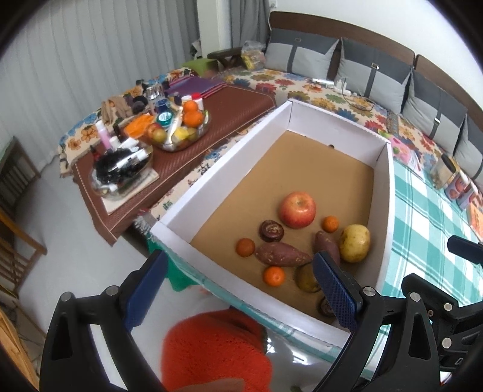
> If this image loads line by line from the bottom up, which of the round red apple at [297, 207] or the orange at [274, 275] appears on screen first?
The orange.
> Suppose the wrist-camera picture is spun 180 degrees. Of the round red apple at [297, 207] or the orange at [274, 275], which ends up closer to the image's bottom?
The round red apple.
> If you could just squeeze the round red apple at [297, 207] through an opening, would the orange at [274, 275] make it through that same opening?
Yes.
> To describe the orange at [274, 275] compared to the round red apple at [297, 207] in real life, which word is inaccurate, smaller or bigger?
Bigger.
